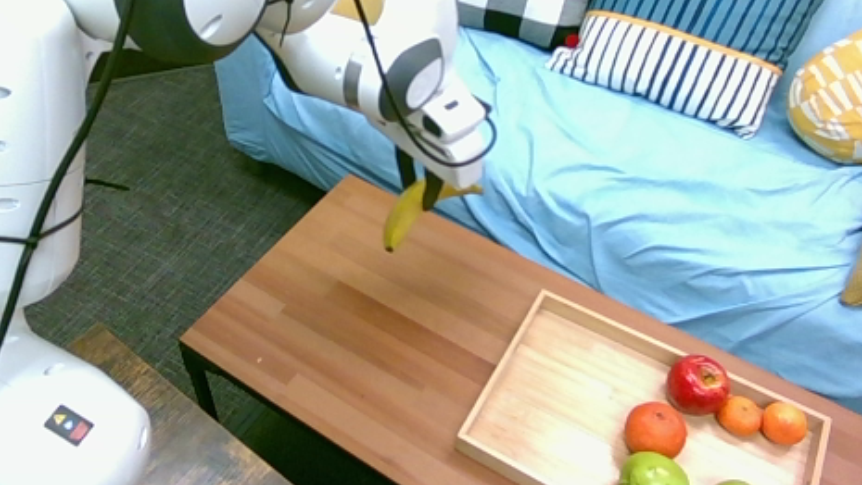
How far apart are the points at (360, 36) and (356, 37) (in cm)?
0.5
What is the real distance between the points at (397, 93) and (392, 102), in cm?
1.2
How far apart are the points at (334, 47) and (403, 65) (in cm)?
8.3
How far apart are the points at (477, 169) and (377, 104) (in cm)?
20.1
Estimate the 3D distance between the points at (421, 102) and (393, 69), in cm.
5.8
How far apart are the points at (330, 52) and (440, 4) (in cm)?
13.0
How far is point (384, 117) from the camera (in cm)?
81.6
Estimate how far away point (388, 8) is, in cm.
81.6
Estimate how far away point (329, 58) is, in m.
0.817
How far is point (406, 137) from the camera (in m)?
1.000
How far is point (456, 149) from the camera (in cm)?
90.6
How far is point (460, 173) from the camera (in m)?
0.928
